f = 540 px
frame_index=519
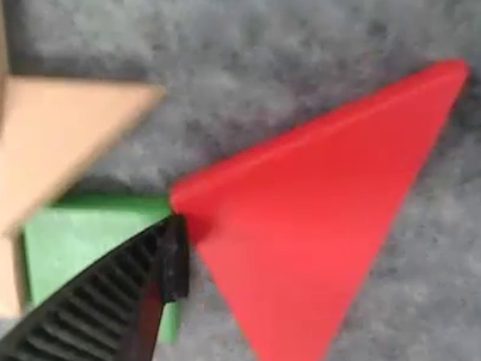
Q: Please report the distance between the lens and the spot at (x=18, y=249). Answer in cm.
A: 12.7
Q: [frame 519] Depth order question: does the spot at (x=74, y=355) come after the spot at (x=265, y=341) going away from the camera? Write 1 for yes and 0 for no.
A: 0
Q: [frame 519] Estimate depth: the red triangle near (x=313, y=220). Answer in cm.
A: 12.1
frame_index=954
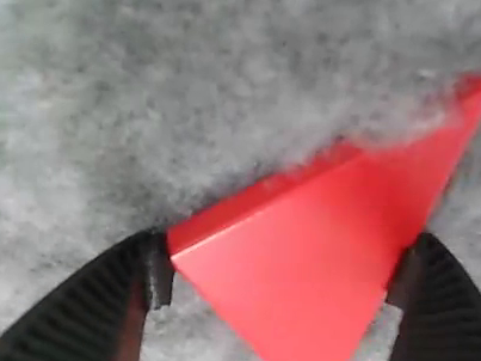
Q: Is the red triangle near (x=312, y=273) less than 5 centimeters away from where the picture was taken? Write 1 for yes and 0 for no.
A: 0
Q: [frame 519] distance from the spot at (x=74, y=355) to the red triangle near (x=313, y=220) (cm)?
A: 5.8
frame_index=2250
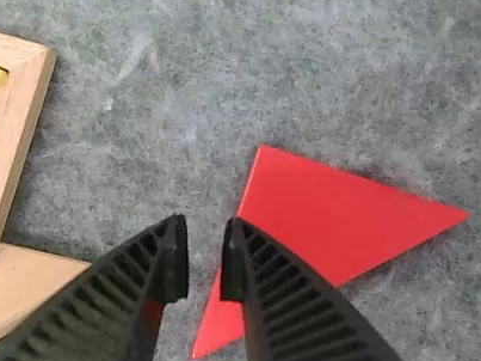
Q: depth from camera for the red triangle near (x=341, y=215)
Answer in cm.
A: 16.7
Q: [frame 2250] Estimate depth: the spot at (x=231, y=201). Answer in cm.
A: 17.4
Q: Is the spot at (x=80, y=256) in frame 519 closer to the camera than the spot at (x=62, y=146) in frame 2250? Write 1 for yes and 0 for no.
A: 1
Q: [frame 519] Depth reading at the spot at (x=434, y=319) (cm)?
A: 14.1
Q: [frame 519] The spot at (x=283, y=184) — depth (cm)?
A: 11.7
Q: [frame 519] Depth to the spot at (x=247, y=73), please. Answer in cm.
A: 11.5
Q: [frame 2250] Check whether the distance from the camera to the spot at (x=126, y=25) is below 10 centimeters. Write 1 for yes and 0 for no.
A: 0
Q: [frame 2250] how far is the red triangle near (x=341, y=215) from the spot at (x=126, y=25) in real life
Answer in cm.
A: 9.3
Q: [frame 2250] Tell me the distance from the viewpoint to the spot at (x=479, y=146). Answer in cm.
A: 17.7
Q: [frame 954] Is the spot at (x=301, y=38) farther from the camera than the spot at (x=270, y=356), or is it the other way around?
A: spot at (x=270, y=356)
